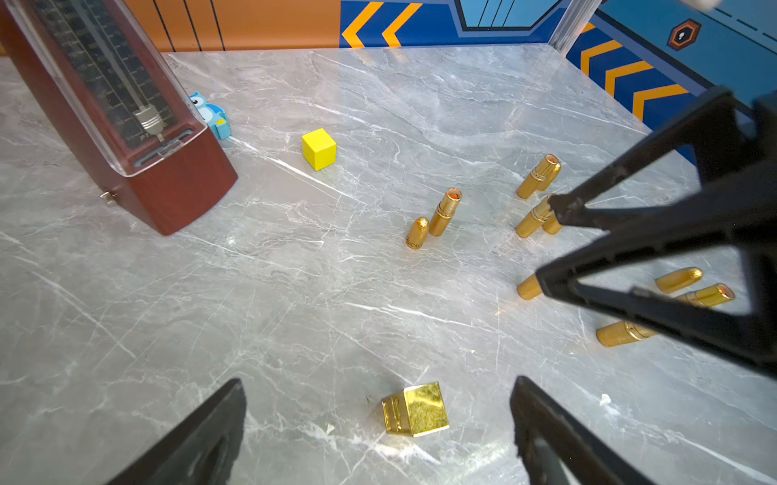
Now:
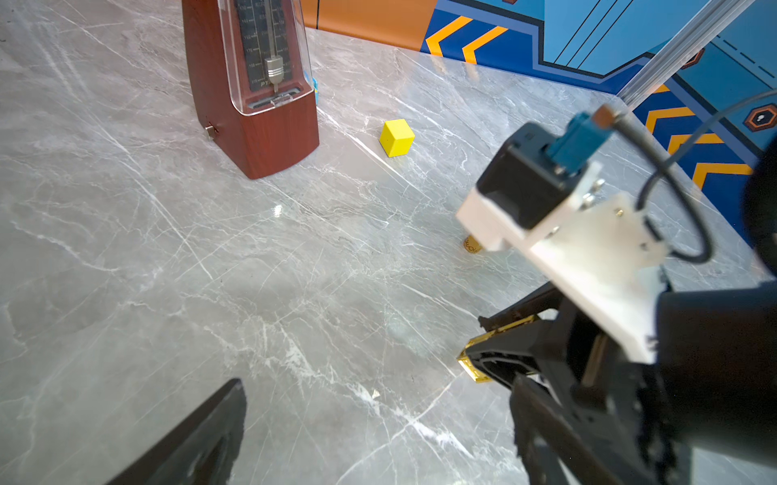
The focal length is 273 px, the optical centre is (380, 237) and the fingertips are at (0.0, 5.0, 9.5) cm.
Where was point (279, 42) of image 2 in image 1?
[145, 89]
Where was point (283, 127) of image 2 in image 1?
[183, 175]
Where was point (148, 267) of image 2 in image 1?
[60, 365]
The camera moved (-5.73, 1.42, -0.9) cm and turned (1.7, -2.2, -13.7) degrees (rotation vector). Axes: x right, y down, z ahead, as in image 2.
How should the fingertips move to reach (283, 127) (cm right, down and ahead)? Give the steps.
In image 1: (183, 175)
Lens distortion: small
Corrected for the turn = (183, 175) rotated by (-1.7, 2.2, 13.7) degrees = (218, 143)
Parallax in x = 218 - 283 = -65 px
Pixels from centre = 218 - 380 = -162 px
Depth = (focal length × move right - pixels from centre × move ahead) / parallax = (273 × (-5.73) - (-162) × (-0.9)) / (-65) = (-1564.29 - 145.8) / (-65) = -1710.09 / (-65) = 26.3 cm
Right of the camera ≈ -9.3 cm
Down from the camera ≈ -9.9 cm
Offset = (right, down, depth) - fingertips = (-9.3, -9.9, 26.3) - (0.0, 5.0, 9.5) = (-9.3, -14.9, 16.8) cm
Between the fingers? no
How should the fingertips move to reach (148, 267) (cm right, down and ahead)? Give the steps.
In image 1: (60, 365)
Lens distortion: small
Corrected for the turn = (60, 365) rotated by (-1.7, 2.2, 13.7) degrees = (60, 293)
Parallax in x = 60 - 148 = -88 px
Pixels from centre = 60 - 380 = -320 px
Depth = (focal length × move right - pixels from centre × move ahead) / parallax = (273 × (-5.73) - (-320) × (-0.9)) / (-88) = (-1564.29 - 288) / (-88) = -1852.29 / (-88) = 21.0 cm
Right of the camera = (x - centre x) × depth / focal length = (148 - 380) × 21.0 / 273 = -17.8 cm
Down from the camera = (y - centre y) × depth / focal length = (267 - 237) × 21.0 / 273 = 2.3 cm
Offset = (right, down, depth) - fingertips = (-17.8, 2.3, 21.0) - (0.0, 5.0, 9.5) = (-17.8, -2.7, 11.5) cm
Between the fingers? no
